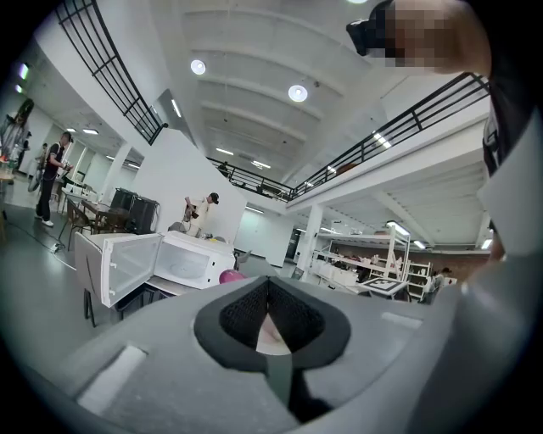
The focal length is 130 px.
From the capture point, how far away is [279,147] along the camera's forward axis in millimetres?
5571

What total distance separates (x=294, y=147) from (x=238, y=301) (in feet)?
20.474

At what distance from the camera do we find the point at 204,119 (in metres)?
4.700

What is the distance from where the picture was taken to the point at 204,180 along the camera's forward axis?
3.435 m

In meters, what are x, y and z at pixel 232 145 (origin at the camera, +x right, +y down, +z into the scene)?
(-2.042, -3.718, 6.065)

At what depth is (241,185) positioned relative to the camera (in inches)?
202.90

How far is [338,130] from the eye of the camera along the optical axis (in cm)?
352.8

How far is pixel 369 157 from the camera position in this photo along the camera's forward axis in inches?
85.86

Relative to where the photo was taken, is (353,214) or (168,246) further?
(353,214)

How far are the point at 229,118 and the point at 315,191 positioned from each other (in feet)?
15.581

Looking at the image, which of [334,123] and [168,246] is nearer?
[168,246]

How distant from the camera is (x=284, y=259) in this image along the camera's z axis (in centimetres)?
561.6

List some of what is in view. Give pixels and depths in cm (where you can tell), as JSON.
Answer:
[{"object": "microwave", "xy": [199, 259], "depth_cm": 83.9}, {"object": "eggplant", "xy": [228, 277]}]

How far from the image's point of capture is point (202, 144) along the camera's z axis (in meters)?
5.808

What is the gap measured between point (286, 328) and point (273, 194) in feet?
18.147

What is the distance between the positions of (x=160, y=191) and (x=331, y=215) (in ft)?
17.334

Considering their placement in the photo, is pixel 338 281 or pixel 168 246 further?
pixel 338 281

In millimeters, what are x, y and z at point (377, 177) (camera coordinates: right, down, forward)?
(1652, -602, 1617)
